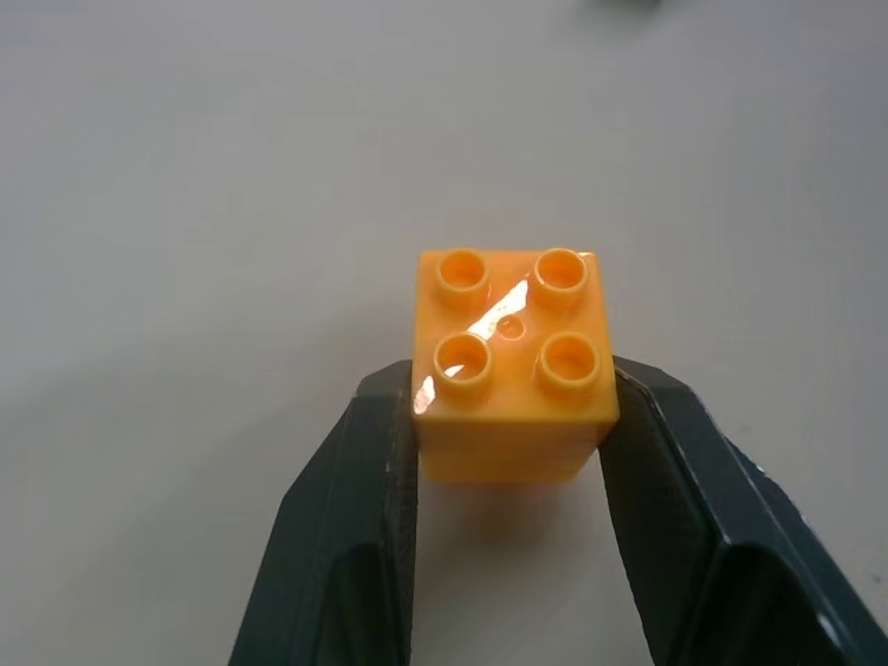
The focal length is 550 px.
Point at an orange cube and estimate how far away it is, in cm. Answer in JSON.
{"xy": [516, 405], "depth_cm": 8.0}
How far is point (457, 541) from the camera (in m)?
0.094
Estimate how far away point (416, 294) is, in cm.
9.1
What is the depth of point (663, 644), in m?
0.068
